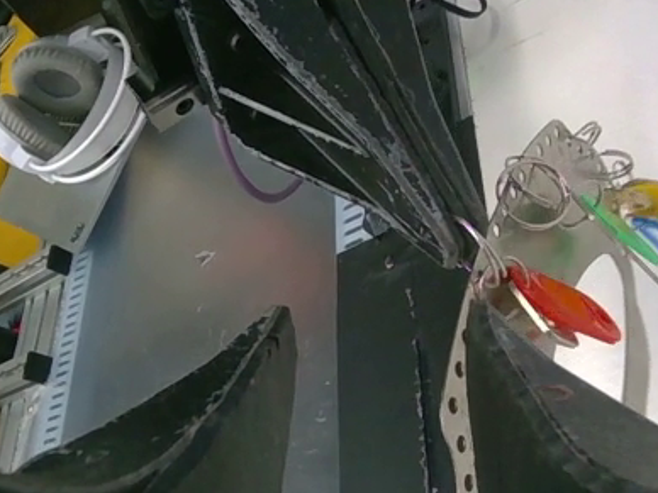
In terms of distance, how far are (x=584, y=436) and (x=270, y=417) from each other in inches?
1.96

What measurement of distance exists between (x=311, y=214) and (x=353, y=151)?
39.1 cm

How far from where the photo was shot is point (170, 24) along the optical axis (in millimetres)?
192

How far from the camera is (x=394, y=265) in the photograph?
507 mm

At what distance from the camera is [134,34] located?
191 millimetres

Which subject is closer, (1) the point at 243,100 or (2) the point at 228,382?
(2) the point at 228,382

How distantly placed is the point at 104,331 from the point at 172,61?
1.845ft

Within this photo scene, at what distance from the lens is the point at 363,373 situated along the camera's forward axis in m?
0.489

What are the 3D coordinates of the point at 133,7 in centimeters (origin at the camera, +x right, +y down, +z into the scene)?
(-4.8, -5.9, 18.4)

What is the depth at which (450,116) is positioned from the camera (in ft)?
1.714

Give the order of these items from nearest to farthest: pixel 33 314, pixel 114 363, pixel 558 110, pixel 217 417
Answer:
pixel 217 417 → pixel 558 110 → pixel 114 363 → pixel 33 314

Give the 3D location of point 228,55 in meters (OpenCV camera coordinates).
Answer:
(-0.026, -0.050, 0.191)

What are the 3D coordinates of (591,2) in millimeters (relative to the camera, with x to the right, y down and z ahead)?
(179, -166, 482)

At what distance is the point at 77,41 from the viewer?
2.775ft

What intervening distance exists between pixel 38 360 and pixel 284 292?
32.1cm

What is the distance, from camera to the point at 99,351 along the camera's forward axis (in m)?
0.713

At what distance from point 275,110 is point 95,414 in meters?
0.545

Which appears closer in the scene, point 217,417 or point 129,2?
point 217,417

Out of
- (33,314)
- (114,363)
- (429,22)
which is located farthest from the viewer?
(33,314)

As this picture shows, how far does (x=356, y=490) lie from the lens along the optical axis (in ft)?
1.498

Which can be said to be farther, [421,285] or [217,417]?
[421,285]

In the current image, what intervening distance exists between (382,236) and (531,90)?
0.145 metres

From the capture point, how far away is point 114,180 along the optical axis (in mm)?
787
